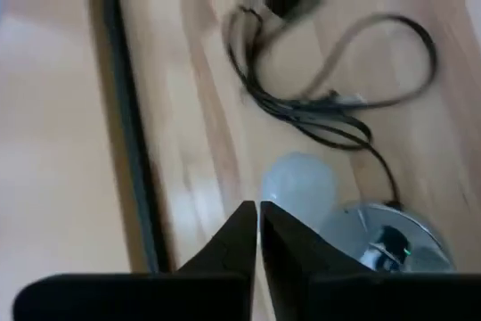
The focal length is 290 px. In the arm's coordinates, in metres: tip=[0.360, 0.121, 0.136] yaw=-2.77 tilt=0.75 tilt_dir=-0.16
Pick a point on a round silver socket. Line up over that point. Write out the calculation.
Round silver socket: at (380, 246)
Going straight down, the gripper lands at: (362, 188)
Offset right in the picture ~ 0.014 m
Offset up in the picture ~ -0.040 m
Picture right, in the arm's axes = (cos(yaw), sin(yaw)) = (cos(-2.77), sin(-2.77)) = (-0.932, -0.363)
Picture up, in the arm's axes = (-sin(yaw), cos(yaw)) = (0.363, -0.932)
Move = offset right * picture right + offset up * picture up = 0.014 * (-0.932, -0.363) + (-0.040) * (0.363, -0.932) = (-0.028, 0.032) m
Goal = tip + move = (0.360, 0.121) + (-0.028, 0.032) = (0.332, 0.153) m
Length of the move = sqrt((-0.028)**2 + 0.032**2) = 0.043 m
Lined up before moving (within 0.02 m)? 0.043 >= 0.02, so no
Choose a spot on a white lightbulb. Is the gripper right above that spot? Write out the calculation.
White lightbulb: at (298, 183)
Going straight down, the gripper lands at: (362, 188)
Offset right in the picture ~ -0.051 m
Offset up in the picture ~ 0.003 m
Picture right, in the arm's axes = (cos(yaw), sin(yaw)) = (cos(-2.77), sin(-2.77)) = (-0.932, -0.363)
Picture up, in the arm's axes = (-sin(yaw), cos(yaw)) = (0.363, -0.932)
Move = offset right * picture right + offset up * picture up = -0.051 * (-0.932, -0.363) + 0.003 * (0.363, -0.932) = (0.049, 0.016) m
Goal = tip + move = (0.360, 0.121) + (0.049, 0.016) = (0.409, 0.137) m
Length of the move = sqrt(0.049**2 + 0.016**2) = 0.052 m
Lined up (within 0.02 m)? 0.052 >= 0.02, so no
